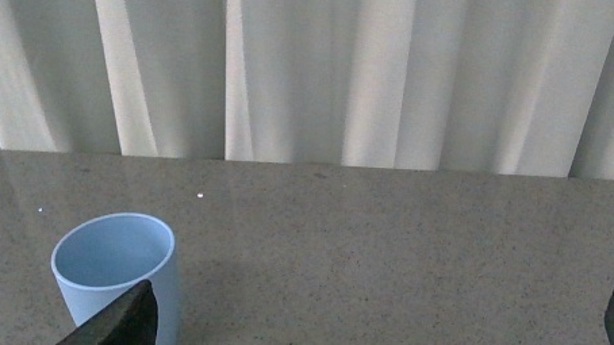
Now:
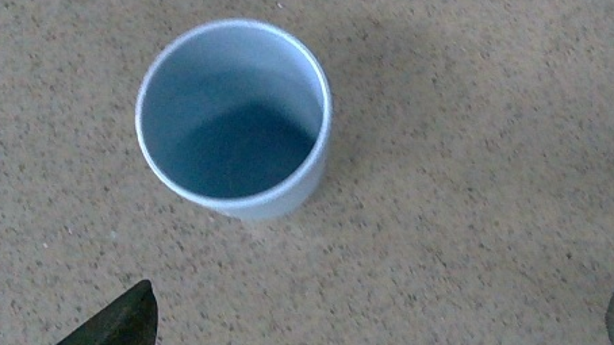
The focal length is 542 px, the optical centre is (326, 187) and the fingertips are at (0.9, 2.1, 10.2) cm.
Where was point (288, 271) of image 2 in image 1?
out of view
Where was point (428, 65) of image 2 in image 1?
[254, 280]
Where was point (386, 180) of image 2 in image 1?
out of view
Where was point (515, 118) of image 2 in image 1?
[316, 300]
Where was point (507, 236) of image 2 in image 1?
out of view
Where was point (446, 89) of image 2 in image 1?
[268, 291]
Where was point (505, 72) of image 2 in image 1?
[305, 278]
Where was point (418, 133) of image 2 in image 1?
[250, 316]
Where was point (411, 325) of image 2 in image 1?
out of view
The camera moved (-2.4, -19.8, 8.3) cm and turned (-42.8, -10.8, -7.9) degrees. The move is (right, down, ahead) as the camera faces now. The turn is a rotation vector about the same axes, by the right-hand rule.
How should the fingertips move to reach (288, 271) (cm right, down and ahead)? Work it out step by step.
Match in image 1: out of view, so can't triangulate
Estimated depth ≈ 30.2 cm
Right of the camera = (x - centre x) * depth / focal length = (288 - 326) * 30.2 / 542 = -2.1 cm
Down from the camera = (y - centre y) * depth / focal length = (271 - 187) * 30.2 / 542 = 4.7 cm
Offset = (right, down, depth) - fingertips = (-2.1, 4.7, 30.2) - (0.9, 2.1, 10.2) = (-3.0, 2.6, 20.0) cm
Would the fingertips close on that exact spot? no
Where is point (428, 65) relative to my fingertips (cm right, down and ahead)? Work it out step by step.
Match in image 1: (254, 280)
Lens distortion: small
Corrected for the turn = (254, 280) rotated by (42.8, 10.8, 7.9) degrees = (377, -170)
Disparity in y = -170 - 65 = -235 px
Pixels from centre = -170 - 187 = -357 px
Depth = (focal length * move down - pixels from centre * move ahead) / disparity = (542 * (-19.8) - (-357) * 8.3) / (-235) = (-10731.6 - (-2963.1)) / (-235) = -7768.5 / (-235) = 33.1 cm
Right of the camera = (x - centre x) * depth / focal length = (428 - 326) * 33.1 / 542 = 6.2 cm
Down from the camera = (y - centre y) * depth / focal length = (65 - 187) * 33.1 / 542 = -7.5 cm
Offset = (right, down, depth) - fingertips = (6.2, -7.5, 33.1) - (0.9, 2.1, 10.2) = (5.3, -9.6, 22.9) cm
Would the fingertips close on that exact spot? no
